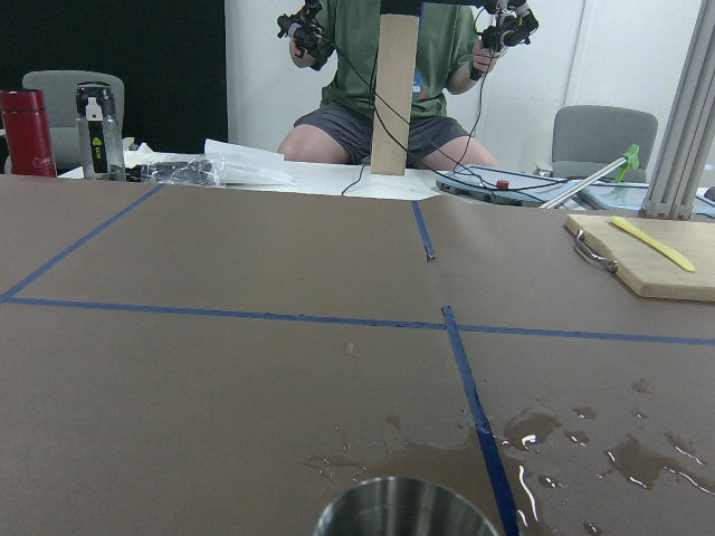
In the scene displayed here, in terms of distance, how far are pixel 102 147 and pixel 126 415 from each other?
68.4cm

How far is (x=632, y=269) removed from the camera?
568 mm

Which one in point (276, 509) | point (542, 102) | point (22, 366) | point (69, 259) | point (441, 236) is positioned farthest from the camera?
point (542, 102)

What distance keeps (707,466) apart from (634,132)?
7.586 ft

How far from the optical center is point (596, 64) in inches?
98.91

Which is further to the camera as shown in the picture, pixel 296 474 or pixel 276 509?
pixel 296 474

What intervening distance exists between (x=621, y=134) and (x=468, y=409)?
2.326 metres

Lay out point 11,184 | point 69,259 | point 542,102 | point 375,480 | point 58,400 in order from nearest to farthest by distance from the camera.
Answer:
point 375,480, point 58,400, point 69,259, point 11,184, point 542,102

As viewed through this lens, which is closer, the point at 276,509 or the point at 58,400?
the point at 276,509

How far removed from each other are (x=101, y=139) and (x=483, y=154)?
1.090 metres

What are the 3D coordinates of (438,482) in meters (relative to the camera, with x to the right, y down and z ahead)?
(0.046, 0.123, 0.300)

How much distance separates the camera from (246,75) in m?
2.483

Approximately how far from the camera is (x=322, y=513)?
0.906 feet

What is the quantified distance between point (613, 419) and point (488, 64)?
1383 mm

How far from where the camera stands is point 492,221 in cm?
74.9

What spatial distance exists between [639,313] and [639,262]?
0.339 feet

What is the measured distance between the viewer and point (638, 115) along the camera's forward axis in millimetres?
2266

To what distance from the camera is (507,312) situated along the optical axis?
49.7 cm

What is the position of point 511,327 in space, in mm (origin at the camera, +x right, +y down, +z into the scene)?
(138, 51, 470)

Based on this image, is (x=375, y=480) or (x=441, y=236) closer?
(x=375, y=480)

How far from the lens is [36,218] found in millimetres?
654

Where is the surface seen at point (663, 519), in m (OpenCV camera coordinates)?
(0.168, 0.137, 0.284)

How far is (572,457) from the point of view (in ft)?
1.067
